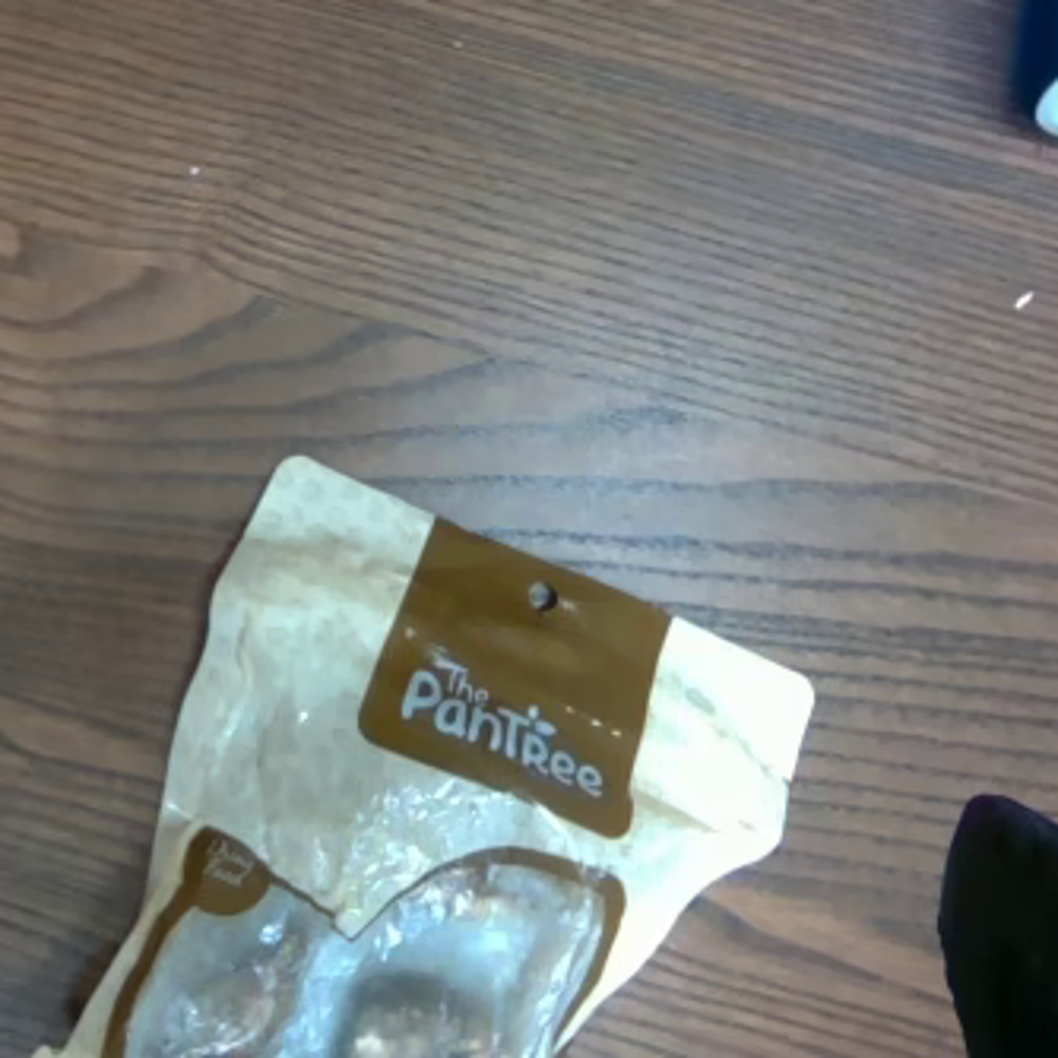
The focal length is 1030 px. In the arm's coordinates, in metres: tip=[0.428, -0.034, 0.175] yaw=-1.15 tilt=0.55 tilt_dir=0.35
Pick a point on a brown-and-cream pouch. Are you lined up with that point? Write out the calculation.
Brown-and-cream pouch: at (486, 755)
Going straight down, the gripper lands at: (353, 687)
Error right in the image ≈ 0.032 m
Error up in the image ≈ -0.015 m
Image right, in the arm's axes = (cos(yaw), sin(yaw)) = (cos(-1.15), sin(-1.15)) = (0.408, -0.913)
Image up, in the arm's axes = (-sin(yaw), cos(yaw)) = (0.913, 0.408)
Move = error right × image right + error up × image up = 0.032 × (0.408, -0.913) + (-0.015) × (0.913, 0.408) = (-0.001, -0.035) m
New position = tip + move = (0.428, -0.034) + (-0.001, -0.035) = (0.427, -0.069) m
Length of the move = √((-0.001)² + (-0.035)²) = 0.035 m
Lined up (within 0.02 m)? 0.035 ≥ 0.02, so no
